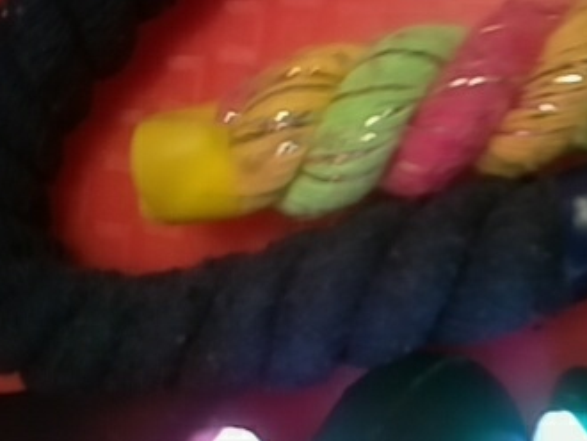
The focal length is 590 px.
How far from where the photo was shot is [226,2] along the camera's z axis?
74 millimetres

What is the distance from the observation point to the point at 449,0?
0.208ft

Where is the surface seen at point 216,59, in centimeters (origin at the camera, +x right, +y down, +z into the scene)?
(-1.0, -2.0, 7.4)

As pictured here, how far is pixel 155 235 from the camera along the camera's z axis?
77mm

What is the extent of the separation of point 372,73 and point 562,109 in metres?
0.018

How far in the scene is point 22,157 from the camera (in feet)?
0.252

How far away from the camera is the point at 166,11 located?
76mm

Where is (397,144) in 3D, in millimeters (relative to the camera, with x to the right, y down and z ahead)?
(10, -7, 55)

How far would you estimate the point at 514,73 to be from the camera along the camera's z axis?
0.050m

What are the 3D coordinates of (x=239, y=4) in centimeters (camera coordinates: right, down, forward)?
(-0.7, -2.7, 7.3)

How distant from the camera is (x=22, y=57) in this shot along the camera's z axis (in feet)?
0.237

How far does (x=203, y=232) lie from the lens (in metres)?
0.074

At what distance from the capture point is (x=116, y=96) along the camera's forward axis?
7.9 centimetres
